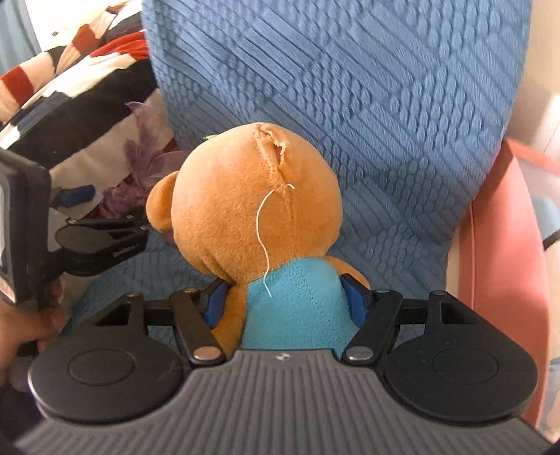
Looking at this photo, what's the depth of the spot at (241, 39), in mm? The spot at (241, 39) sits 188 millimeters from the camera.
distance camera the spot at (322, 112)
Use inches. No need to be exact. The distance between the lens and the spot at (322, 112) is 8 inches.
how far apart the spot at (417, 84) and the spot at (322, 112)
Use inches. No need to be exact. A string stretched from the spot at (417, 84) to the spot at (322, 112) would measure 3 inches.
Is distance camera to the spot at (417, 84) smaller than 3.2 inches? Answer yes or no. No
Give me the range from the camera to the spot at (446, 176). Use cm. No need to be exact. In this image, the depth of the spot at (446, 176) is roughly 19 centimeters.
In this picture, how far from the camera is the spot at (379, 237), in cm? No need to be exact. The depth of the spot at (379, 237) is 24 centimeters.
